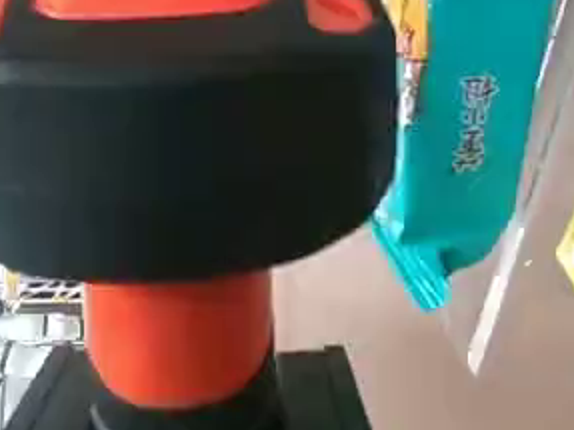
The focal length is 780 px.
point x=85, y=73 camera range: 0.07 meters
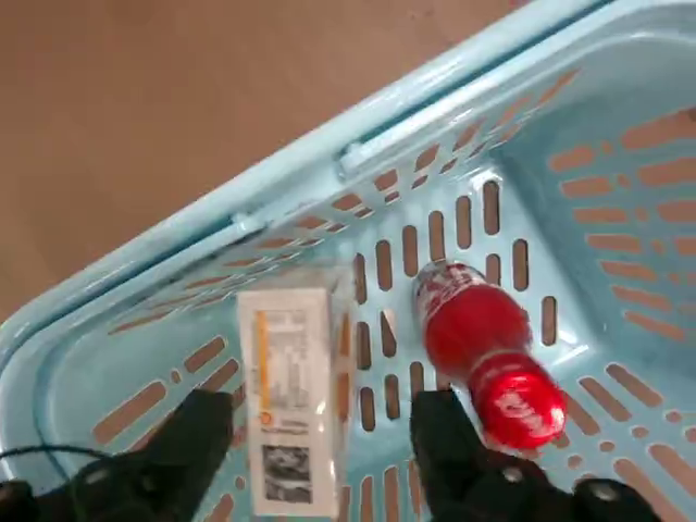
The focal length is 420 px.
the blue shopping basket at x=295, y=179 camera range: 0.14 meters
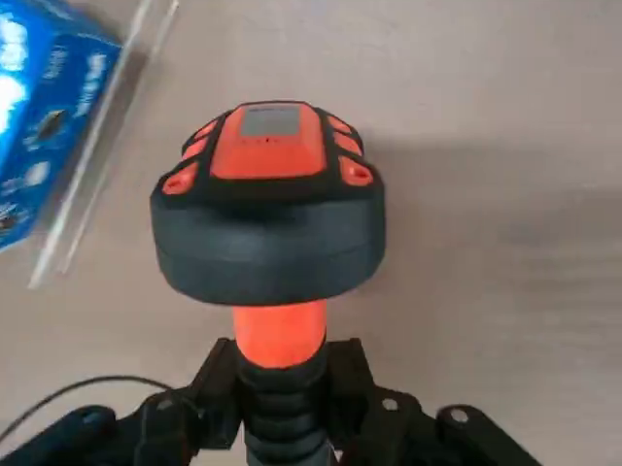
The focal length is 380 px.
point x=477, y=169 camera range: 0.27 meters
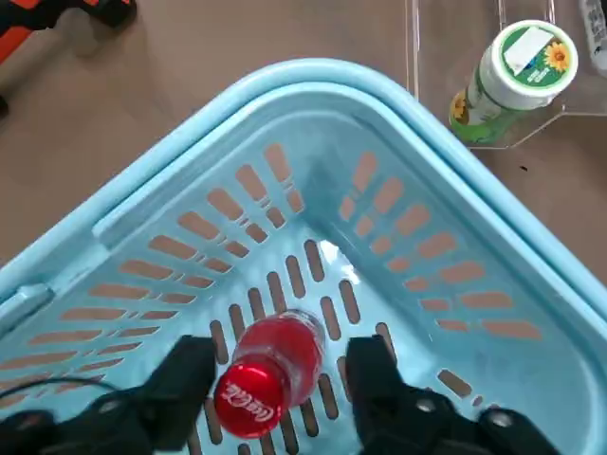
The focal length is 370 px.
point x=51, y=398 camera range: 0.25 meters
